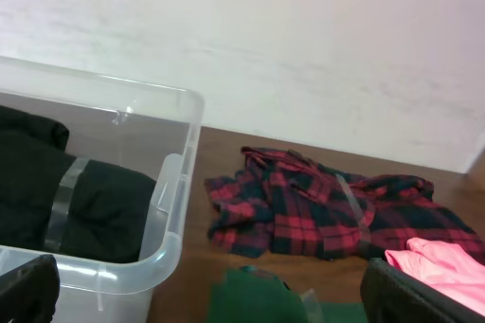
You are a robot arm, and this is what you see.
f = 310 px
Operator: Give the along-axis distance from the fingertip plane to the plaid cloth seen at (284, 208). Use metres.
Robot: 0.232 metres
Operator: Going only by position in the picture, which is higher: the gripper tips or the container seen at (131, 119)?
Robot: The container seen at (131, 119)
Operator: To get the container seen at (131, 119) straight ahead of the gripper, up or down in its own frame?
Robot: Down
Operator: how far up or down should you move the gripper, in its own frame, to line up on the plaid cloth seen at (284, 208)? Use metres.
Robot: Down by 0.117 metres
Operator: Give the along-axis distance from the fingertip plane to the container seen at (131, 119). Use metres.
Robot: 0.287 metres
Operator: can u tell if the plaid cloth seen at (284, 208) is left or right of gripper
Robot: Right
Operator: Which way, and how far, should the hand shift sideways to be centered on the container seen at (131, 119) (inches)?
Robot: Left by 3.8 inches
